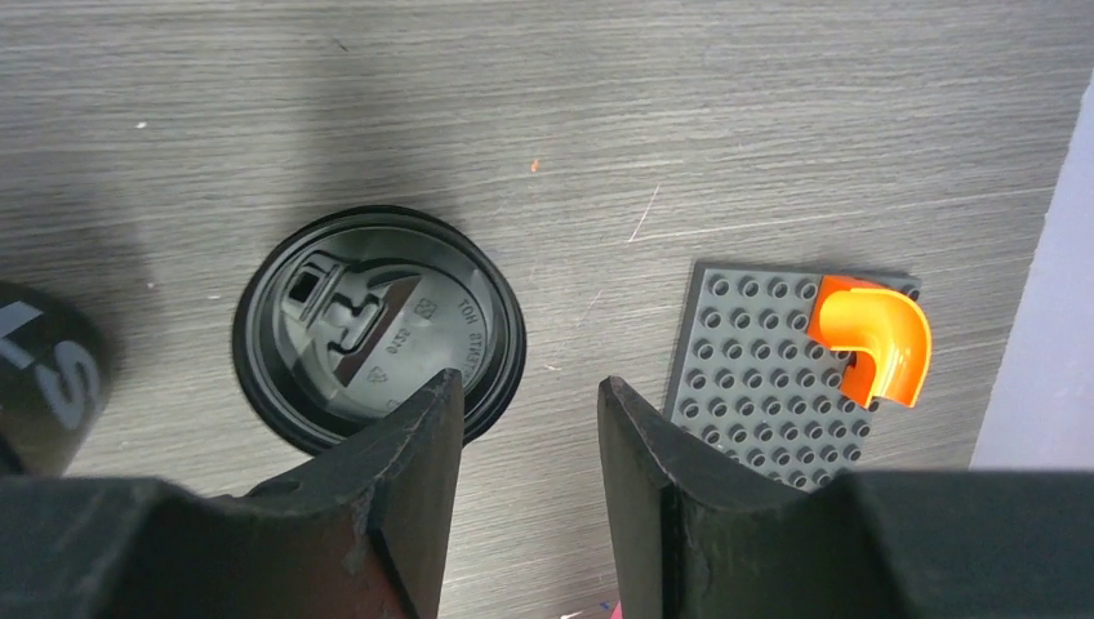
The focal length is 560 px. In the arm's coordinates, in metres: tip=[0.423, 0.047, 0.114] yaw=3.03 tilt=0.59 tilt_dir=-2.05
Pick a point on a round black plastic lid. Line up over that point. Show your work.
Round black plastic lid: pixel (377, 303)
Where the gripper would land: (503, 336)
Offset right in the picture: about -0.039 m
Offset up in the picture: about 0.012 m
Picture right, in the arm's axes = (cos(yaw), sin(yaw)) = (cos(3.03), sin(3.03)) = (-0.994, 0.111)
Picture up, in the arm's axes = (-sin(yaw), cos(yaw)) = (-0.111, -0.994)
Move = offset right * picture right + offset up * picture up = -0.039 * (-0.994, 0.111) + 0.012 * (-0.111, -0.994) = (0.037, -0.016) m
Goal = tip + move = (0.423, 0.047) + (0.037, -0.016) = (0.460, 0.031) m
Distance to move = sqrt(0.037^2 + (-0.016)^2) = 0.040 m
Already lined up (within 0.02 m)? 0.040 >= 0.02, so no
